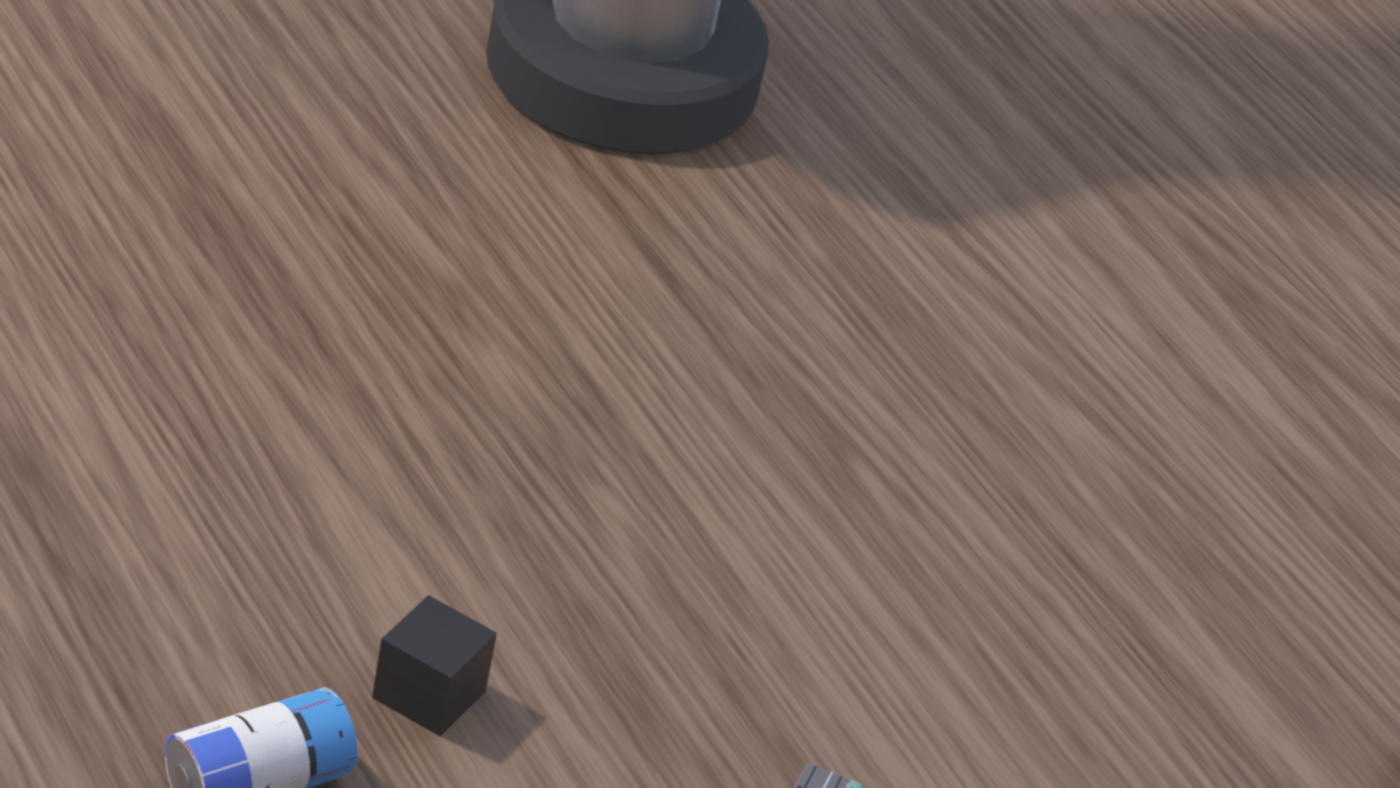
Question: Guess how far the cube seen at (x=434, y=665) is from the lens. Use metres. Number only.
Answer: 1.3

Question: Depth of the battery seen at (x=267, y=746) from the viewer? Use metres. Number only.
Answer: 1.2

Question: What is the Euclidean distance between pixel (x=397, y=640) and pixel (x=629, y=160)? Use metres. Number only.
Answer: 0.4

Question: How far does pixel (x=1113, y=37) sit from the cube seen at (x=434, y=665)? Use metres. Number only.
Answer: 0.6

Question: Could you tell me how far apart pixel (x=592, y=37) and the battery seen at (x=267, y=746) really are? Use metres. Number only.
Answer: 0.5

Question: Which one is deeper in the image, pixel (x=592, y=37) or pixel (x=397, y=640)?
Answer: pixel (x=592, y=37)

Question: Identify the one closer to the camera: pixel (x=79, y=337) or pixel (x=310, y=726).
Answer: pixel (x=310, y=726)

